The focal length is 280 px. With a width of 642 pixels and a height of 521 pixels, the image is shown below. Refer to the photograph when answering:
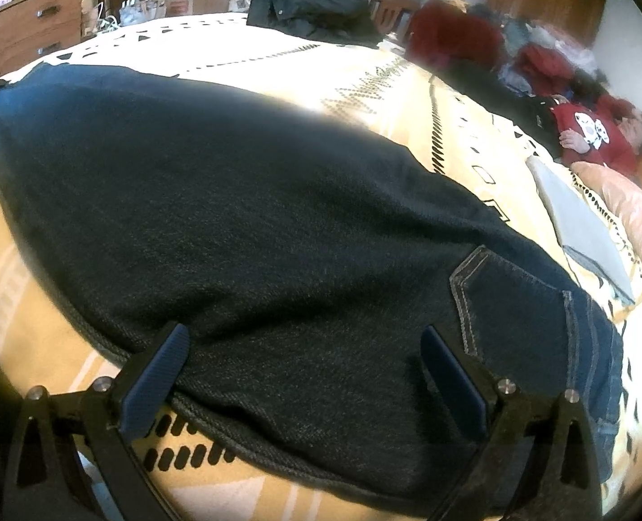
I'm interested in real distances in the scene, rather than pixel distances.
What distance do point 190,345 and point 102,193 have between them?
0.098 m

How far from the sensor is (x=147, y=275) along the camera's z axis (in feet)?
0.326

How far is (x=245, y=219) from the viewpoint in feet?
0.426

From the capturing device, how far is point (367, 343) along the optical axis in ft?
0.383

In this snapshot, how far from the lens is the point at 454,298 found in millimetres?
143

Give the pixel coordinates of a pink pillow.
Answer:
(634,217)

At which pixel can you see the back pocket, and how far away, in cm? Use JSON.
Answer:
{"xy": [512, 306], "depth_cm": 15.3}

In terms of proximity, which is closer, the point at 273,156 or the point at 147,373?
the point at 147,373

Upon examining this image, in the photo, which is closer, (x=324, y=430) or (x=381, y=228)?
(x=324, y=430)

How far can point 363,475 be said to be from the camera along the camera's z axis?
82mm

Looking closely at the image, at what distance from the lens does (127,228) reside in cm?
10.8

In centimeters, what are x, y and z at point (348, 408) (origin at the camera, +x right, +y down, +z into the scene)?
(1.2, 5.9, 9.8)

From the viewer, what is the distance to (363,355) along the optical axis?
0.113 m

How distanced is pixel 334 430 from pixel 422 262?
9.9 centimetres

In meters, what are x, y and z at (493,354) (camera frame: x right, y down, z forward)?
(0.100, 0.054, 0.130)

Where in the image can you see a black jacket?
[310, 6]

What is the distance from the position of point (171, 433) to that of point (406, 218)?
16.2cm

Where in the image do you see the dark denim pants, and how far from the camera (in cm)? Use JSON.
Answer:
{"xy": [238, 217], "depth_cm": 12.9}

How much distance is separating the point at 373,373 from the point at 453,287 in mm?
73

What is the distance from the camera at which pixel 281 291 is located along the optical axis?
11.3cm

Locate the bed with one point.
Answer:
[377,86]

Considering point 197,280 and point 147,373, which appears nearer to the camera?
point 147,373
